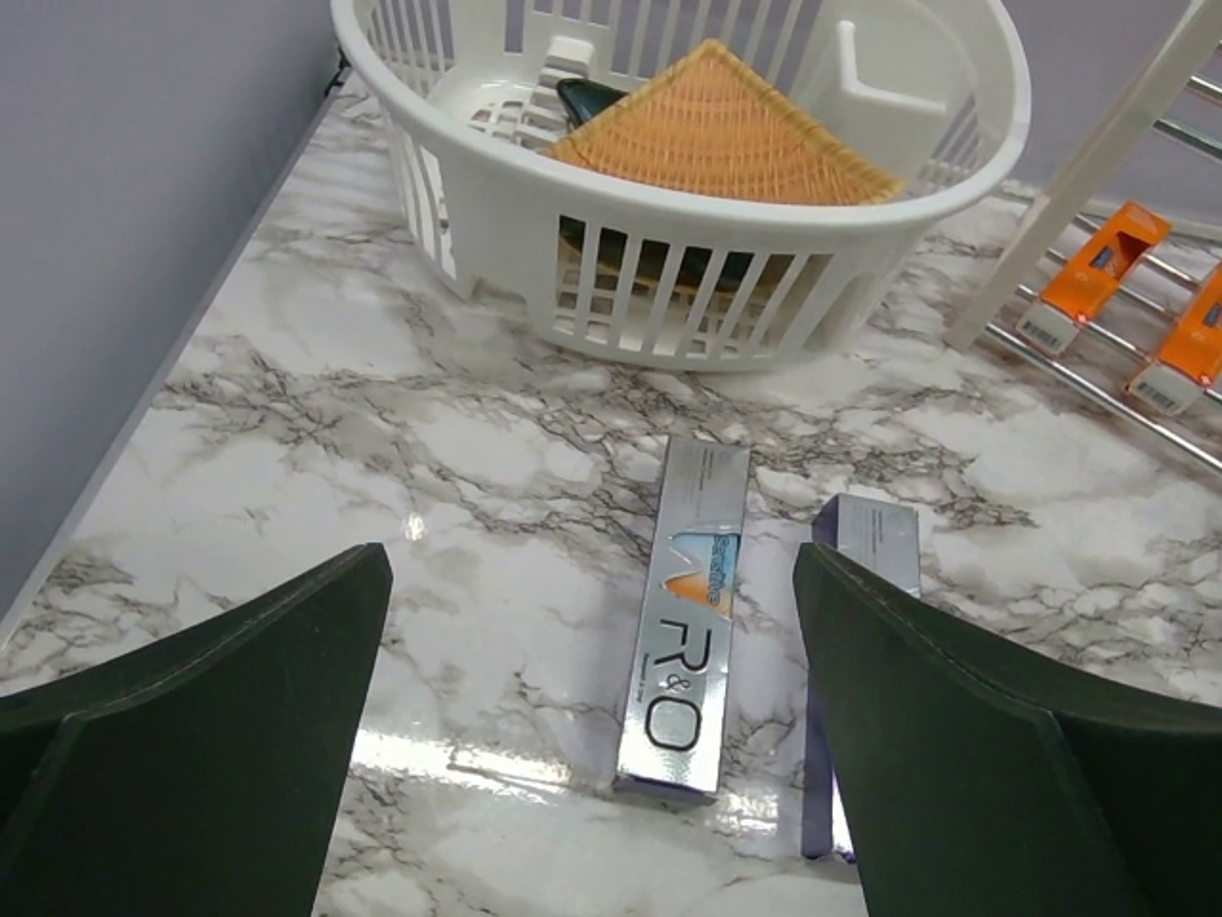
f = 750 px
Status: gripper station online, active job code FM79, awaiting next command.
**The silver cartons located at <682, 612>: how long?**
18.2 centimetres.

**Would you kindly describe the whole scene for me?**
Two long, slim silver boxes lie on a shiny marble-patterned surface between two dark gripper fingers. Behind them is a white plastic basket holding a tan woven item and something dark. On the right, orange and white boxes rest on the metal bars of a white-framed rack.

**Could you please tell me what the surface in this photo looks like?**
It is a glossy white surface with grey and brownish marble-like veining.

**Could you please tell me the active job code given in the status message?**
The active job code is FM79.

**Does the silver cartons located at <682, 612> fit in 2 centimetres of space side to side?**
Nope.

